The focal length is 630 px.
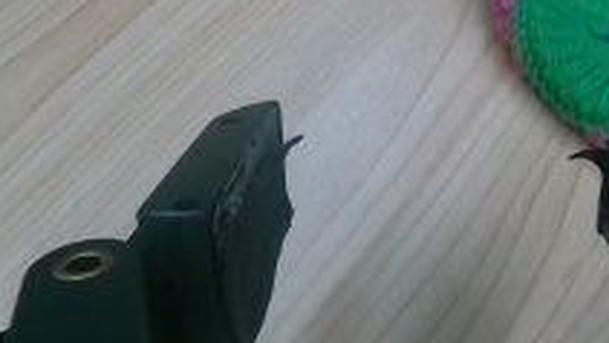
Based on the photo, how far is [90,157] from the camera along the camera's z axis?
153 mm

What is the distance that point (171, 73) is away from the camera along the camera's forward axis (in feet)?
0.52

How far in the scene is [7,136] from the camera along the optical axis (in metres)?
0.16

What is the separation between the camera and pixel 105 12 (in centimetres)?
16.9

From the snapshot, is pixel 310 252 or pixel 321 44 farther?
pixel 321 44

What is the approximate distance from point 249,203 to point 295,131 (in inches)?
2.50

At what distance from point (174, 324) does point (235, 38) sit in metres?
0.10

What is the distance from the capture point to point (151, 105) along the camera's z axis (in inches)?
6.15

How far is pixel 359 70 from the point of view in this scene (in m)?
0.15

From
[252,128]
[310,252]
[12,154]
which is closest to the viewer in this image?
[252,128]

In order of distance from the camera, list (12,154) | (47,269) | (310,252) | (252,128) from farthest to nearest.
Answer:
(12,154)
(310,252)
(252,128)
(47,269)

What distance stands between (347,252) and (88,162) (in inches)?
2.51

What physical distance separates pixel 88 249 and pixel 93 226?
0.07 metres

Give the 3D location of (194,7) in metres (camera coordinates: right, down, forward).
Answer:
(-0.027, -0.043, 0.167)

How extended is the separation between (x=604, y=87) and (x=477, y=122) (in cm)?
3.0

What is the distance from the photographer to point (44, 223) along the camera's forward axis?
0.484 ft

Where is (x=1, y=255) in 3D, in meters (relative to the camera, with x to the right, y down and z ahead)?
(-0.064, 0.018, 0.146)

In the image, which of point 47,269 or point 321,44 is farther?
point 321,44

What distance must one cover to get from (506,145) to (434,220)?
0.083 ft

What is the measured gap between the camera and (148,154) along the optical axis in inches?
5.95

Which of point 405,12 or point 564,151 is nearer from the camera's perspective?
point 564,151

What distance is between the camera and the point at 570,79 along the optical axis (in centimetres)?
13.5

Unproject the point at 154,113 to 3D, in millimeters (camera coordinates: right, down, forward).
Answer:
(-35, -14, 155)
